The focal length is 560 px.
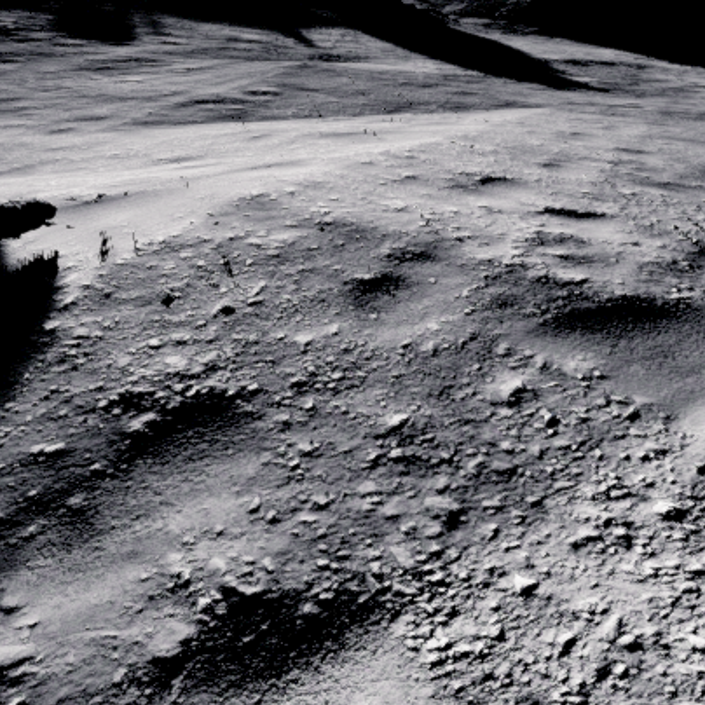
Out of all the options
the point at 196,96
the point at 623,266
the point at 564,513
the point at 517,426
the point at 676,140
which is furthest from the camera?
the point at 196,96

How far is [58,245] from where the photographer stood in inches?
156

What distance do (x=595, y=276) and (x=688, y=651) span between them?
7.71 feet

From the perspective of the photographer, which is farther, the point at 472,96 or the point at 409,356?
the point at 472,96

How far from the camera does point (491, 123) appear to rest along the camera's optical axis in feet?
28.5

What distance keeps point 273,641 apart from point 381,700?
0.40m

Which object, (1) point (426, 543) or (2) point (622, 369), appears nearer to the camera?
(1) point (426, 543)

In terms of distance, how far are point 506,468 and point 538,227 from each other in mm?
2537

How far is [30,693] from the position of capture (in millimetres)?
1617

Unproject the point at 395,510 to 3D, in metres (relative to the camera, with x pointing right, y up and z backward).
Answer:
(0.16, -0.59, -2.02)

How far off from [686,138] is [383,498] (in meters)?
10.2

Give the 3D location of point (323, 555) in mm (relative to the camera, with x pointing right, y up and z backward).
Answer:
(-93, -703, -1896)

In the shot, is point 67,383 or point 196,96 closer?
point 67,383

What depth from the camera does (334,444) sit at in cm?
230

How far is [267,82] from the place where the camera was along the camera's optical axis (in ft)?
42.4

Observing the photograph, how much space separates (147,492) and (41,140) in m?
9.41

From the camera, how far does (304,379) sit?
2.62 metres

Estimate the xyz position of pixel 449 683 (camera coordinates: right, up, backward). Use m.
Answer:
(0.27, -0.91, -1.45)

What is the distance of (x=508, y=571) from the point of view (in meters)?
1.74

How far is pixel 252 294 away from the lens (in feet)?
10.5

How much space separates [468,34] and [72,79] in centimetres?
1806

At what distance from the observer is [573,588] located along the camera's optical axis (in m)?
1.63

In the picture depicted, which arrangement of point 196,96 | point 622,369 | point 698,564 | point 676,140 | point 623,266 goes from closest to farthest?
point 698,564
point 622,369
point 623,266
point 676,140
point 196,96
